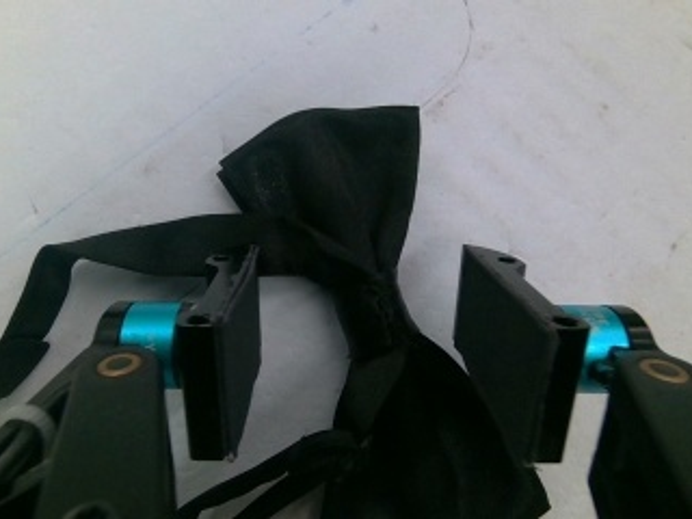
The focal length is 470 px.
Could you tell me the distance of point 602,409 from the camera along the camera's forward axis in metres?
0.104

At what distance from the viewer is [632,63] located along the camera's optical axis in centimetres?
13.7

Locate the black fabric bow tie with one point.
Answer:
(342, 228)

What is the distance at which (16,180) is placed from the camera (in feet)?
0.353

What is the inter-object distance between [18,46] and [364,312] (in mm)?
110

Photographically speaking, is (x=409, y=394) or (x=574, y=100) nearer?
(x=409, y=394)

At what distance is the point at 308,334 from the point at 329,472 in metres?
0.032

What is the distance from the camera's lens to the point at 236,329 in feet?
0.242

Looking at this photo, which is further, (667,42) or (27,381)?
(667,42)

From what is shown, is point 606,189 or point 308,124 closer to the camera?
point 308,124

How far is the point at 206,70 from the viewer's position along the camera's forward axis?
119 mm

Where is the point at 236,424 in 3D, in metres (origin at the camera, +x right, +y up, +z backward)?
(-0.018, -0.027, -0.075)

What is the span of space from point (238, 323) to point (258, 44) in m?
0.083

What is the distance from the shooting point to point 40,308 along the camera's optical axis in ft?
0.316

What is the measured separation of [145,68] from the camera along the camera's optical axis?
11.7 cm

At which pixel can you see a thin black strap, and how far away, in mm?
(124, 245), 97 mm

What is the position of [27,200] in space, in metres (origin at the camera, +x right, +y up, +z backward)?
(-0.077, 0.014, -0.107)

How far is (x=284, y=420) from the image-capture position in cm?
10.8
